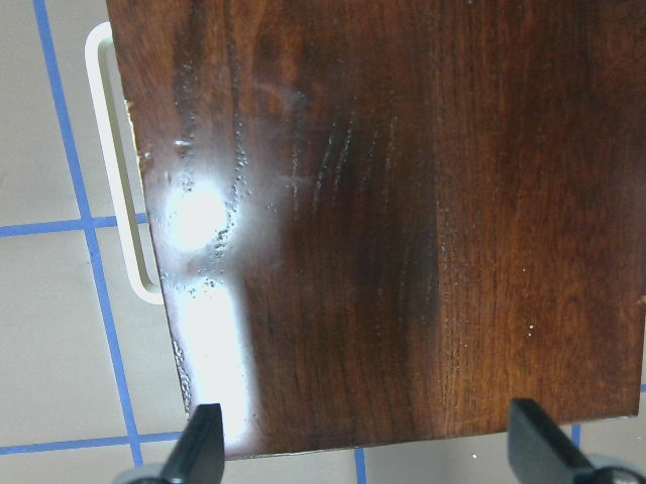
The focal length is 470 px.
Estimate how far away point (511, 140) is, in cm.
23.3
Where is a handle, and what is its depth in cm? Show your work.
Position in the image: (99, 39)
Edges: (94, 28), (147, 301)
Size in pixels = √((147 − 94)² + (301 − 28)²) = 278 px
Actual size ≈ 16.2 cm
Depth = focal length × actual size ÷ size in pixels = 470 × 16.2 ÷ 278 = 27.4 cm
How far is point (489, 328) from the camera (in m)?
0.26
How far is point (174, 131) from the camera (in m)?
0.23
